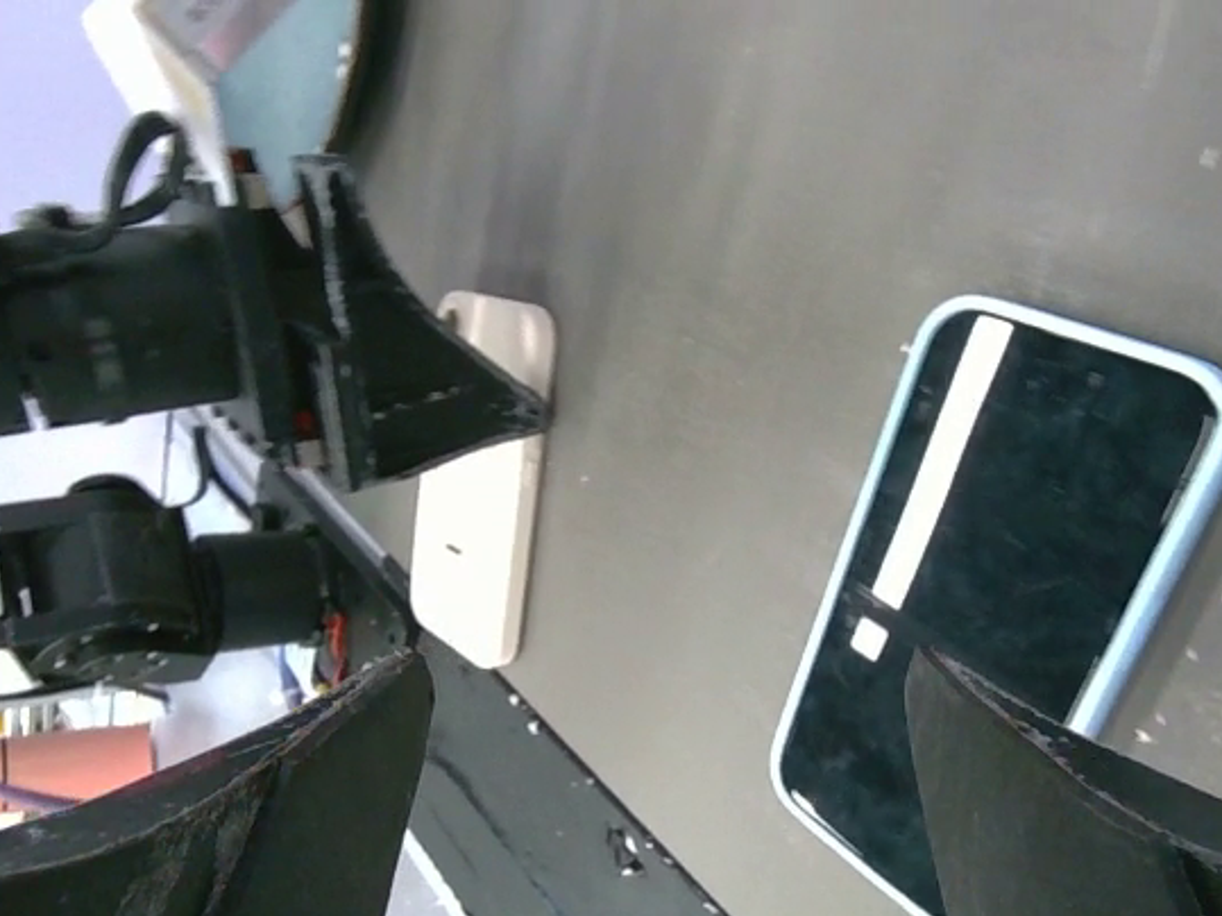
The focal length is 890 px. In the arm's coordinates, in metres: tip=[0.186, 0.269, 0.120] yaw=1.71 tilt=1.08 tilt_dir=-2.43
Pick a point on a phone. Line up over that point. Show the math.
Phone: pixel (1057, 454)
Going straight down, the gripper lands at: (958, 625)
Error right in the image ≈ 0.025 m
Error up in the image ≈ 0.041 m
Image right, in the arm's axes = (cos(yaw), sin(yaw)) = (cos(1.71), sin(1.71)) = (-0.139, 0.990)
Image up, in the arm's axes = (-sin(yaw), cos(yaw)) = (-0.990, -0.139)
Move = error right × image right + error up × image up = 0.025 × (-0.139, 0.990) + 0.041 × (-0.990, -0.139) = (-0.044, 0.019) m
New position = tip + move = (0.186, 0.269) + (-0.044, 0.019) = (0.142, 0.288) m
Length of the move = √((-0.044)² + 0.019²) = 0.048 m
Lined up to begin with (within 0.02 m)? 0.048 ≥ 0.02, so no
